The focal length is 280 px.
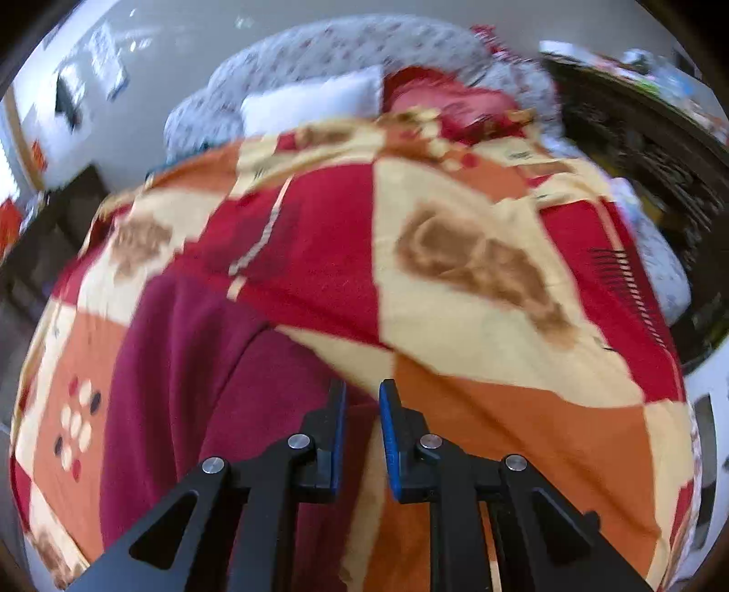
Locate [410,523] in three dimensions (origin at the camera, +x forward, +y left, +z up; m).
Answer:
(0.136, -0.031, -0.130)

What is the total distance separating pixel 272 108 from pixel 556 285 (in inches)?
30.15

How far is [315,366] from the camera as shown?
0.525 ft

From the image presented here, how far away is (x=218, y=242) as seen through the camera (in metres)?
0.311

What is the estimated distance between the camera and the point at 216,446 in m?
0.126

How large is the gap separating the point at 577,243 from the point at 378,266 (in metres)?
0.260

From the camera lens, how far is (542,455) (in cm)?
14.4

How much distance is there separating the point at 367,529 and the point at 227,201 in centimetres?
45.8

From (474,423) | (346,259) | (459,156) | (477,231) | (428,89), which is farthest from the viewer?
(428,89)

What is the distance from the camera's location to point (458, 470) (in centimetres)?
6.3

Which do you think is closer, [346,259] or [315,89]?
[346,259]

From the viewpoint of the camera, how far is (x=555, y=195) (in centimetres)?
29.8

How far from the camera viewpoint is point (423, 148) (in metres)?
0.372

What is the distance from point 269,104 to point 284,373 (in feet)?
2.527

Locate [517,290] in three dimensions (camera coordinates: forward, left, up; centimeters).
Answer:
(25.4, -16.3, 2.4)

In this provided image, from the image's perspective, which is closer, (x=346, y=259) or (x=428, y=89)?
(x=346, y=259)

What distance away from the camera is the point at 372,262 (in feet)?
0.875

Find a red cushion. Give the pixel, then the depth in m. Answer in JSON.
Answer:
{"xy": [456, 107], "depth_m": 0.508}

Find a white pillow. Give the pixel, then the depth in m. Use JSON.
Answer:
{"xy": [315, 103], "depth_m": 0.552}
